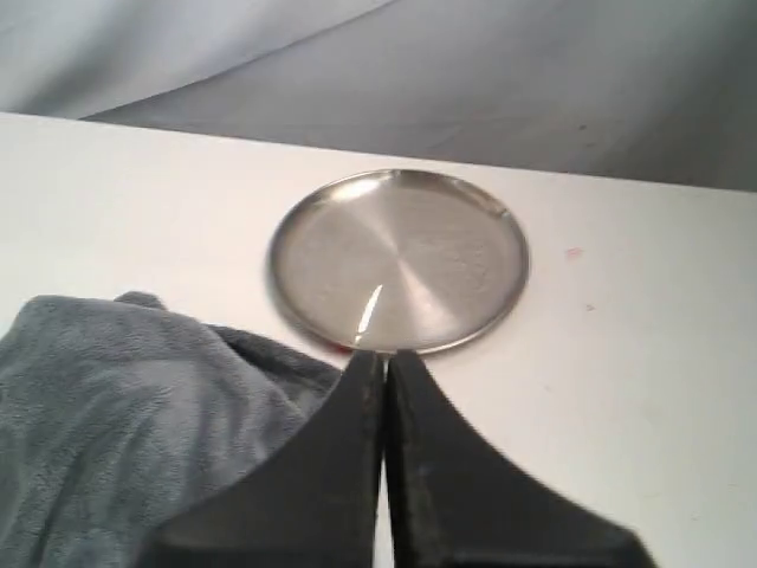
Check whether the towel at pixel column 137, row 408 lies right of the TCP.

no

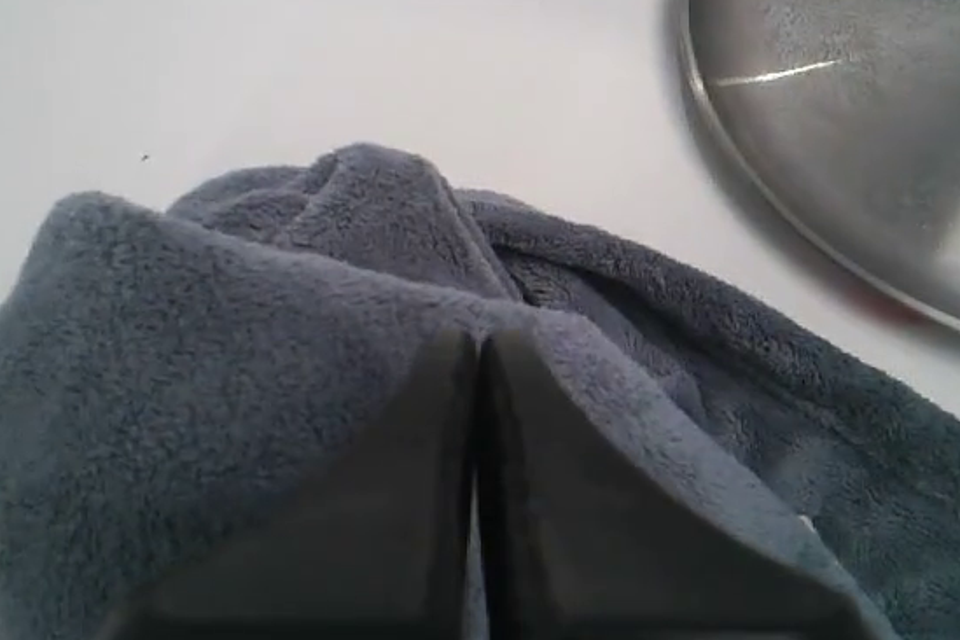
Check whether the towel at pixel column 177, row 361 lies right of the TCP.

no

